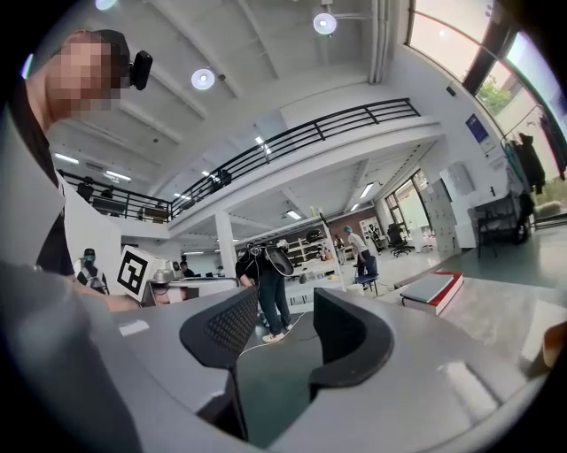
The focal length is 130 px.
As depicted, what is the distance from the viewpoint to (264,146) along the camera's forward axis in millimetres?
2879

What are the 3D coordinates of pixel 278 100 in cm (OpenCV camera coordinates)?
(-22.1, -357.0, 310.4)

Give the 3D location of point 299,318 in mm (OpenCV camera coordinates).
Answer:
(204, 1545, 1849)

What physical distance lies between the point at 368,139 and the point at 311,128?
4.116 feet

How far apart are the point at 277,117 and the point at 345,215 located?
189.33 inches

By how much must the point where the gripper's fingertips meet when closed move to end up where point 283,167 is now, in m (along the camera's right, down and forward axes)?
(-0.052, -1.094, 2.335)

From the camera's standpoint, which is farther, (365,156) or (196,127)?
(196,127)

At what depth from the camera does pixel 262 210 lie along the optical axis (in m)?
4.232

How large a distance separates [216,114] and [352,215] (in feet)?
21.880

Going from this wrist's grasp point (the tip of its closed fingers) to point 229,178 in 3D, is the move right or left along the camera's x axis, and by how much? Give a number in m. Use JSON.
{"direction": "left", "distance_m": 1.588}

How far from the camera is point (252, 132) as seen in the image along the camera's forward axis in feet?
14.550

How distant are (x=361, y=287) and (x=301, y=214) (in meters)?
3.450

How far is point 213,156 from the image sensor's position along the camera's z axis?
5.077 m

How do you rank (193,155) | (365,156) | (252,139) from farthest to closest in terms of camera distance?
(252,139)
(193,155)
(365,156)

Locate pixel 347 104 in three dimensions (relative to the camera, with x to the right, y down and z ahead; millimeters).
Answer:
(1534, -2932, 2511)

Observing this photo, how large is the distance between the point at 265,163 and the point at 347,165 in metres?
1.752

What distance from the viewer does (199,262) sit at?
522.6 cm

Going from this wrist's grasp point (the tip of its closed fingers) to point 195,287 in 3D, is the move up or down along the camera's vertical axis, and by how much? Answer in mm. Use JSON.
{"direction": "down", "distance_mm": 44}

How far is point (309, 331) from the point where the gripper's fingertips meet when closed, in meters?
1.971

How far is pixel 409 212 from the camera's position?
3.961 meters

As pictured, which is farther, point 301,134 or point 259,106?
point 259,106

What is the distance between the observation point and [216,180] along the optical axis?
11.371 ft

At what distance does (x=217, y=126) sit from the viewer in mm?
3629

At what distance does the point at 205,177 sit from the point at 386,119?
482.9 centimetres

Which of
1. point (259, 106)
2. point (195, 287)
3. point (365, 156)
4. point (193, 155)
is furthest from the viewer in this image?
point (193, 155)

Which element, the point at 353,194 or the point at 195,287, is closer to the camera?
the point at 195,287

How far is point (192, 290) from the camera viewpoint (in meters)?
0.159
